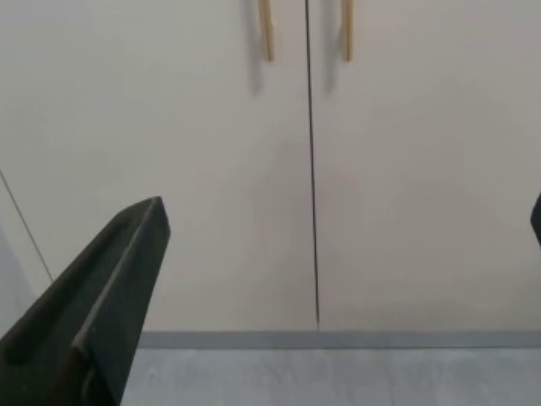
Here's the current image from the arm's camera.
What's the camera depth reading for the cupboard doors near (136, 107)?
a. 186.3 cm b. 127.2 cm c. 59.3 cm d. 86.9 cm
c
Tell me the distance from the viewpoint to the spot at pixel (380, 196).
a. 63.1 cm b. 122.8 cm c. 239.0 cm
a
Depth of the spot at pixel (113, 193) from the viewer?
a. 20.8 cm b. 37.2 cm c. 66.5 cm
c
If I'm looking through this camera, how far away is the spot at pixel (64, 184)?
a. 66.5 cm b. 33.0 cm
a
